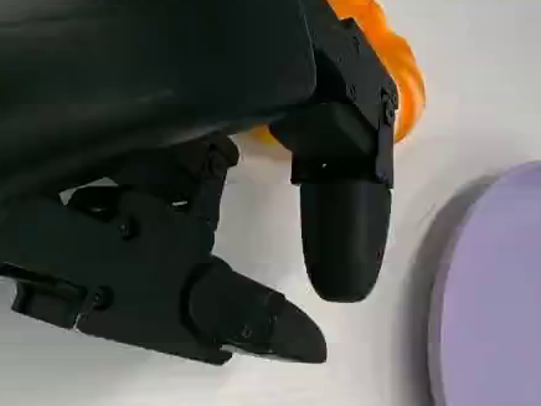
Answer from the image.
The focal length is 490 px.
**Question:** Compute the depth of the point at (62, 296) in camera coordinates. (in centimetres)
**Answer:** 8.1 centimetres

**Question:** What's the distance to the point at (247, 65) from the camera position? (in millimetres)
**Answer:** 78 millimetres

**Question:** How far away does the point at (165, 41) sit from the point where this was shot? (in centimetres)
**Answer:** 6.9 centimetres

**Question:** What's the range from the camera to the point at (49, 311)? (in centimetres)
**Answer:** 8.0 centimetres

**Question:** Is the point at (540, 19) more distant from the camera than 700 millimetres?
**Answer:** No

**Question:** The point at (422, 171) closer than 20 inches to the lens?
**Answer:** Yes

